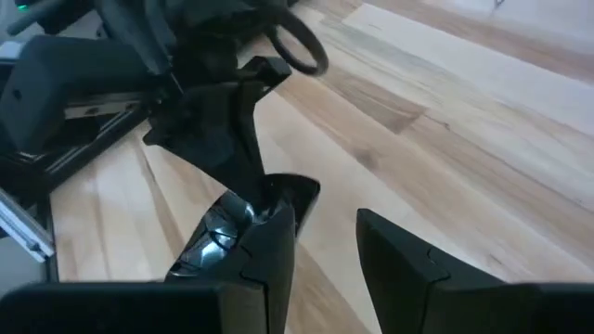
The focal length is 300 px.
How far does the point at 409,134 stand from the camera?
0.258 m

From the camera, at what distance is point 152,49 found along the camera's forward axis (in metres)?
0.173

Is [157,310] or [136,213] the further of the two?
[136,213]

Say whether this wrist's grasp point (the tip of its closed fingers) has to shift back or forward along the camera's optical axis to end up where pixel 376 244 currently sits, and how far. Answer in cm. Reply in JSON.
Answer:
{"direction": "back", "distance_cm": 2.4}

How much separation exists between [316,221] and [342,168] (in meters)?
0.052

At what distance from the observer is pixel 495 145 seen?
230mm

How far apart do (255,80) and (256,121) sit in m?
0.136

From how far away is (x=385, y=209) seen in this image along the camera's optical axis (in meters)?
0.237

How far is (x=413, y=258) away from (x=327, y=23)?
0.377 m

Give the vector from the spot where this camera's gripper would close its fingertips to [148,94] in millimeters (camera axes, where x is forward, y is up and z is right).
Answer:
(62, 61, -95)

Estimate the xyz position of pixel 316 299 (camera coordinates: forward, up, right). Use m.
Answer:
(0.224, -0.097, 0.014)

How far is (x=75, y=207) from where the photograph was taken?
376mm

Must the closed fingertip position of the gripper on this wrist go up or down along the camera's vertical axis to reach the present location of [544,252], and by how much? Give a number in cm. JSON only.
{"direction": "down", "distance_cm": 3.5}

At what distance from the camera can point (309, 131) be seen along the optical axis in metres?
0.308

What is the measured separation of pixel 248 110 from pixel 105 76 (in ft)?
0.262

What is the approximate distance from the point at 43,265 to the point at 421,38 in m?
0.490

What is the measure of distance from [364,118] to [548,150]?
0.142m

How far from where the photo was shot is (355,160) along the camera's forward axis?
0.267m

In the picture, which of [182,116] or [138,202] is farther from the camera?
[138,202]

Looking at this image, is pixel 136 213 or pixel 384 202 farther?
pixel 136 213

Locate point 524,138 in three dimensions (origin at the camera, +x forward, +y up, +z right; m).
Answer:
(0.225, 0.022, 0.171)

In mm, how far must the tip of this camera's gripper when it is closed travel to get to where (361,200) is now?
144

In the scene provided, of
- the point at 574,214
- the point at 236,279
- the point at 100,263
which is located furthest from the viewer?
the point at 100,263

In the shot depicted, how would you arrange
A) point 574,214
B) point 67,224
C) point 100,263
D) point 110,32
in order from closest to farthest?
point 110,32, point 574,214, point 100,263, point 67,224

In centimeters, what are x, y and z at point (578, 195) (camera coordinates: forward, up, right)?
(19.8, -1.8, 18.6)

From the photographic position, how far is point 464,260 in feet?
0.667

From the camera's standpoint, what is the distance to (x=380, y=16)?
356 millimetres
